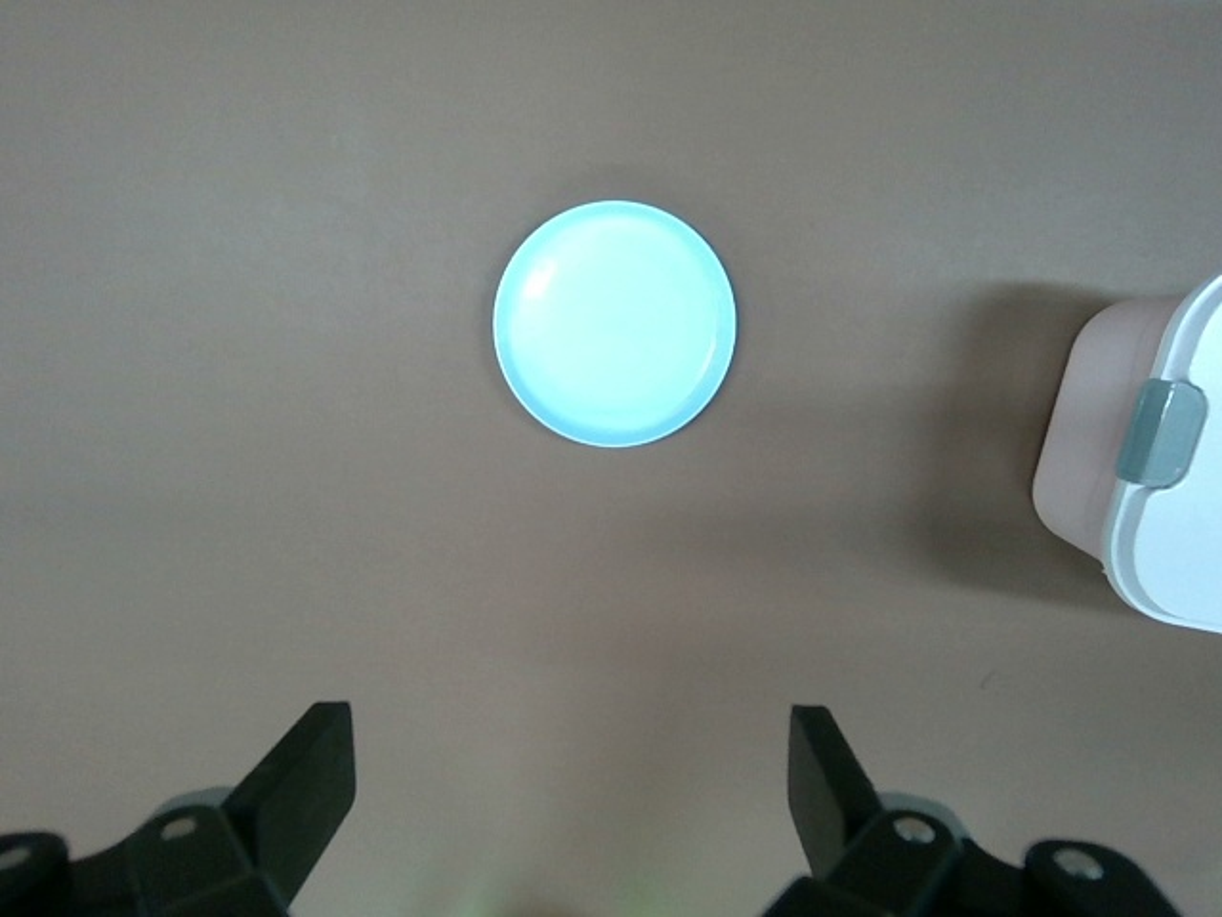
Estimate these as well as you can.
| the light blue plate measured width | 19 cm |
